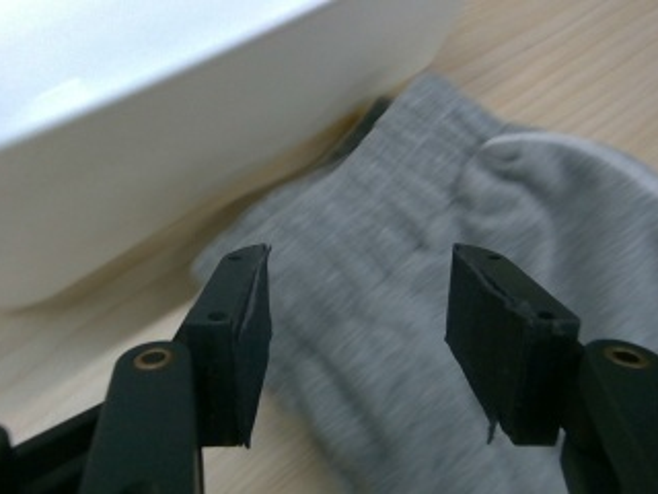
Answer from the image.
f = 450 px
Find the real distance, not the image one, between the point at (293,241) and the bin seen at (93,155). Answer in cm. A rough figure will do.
approx. 8 cm
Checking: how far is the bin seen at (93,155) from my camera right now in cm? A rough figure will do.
approx. 12 cm
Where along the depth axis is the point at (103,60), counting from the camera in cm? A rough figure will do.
approx. 23 cm
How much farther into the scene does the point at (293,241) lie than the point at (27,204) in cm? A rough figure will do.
approx. 6 cm
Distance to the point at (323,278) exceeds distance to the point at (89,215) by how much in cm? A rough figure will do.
approx. 4 cm
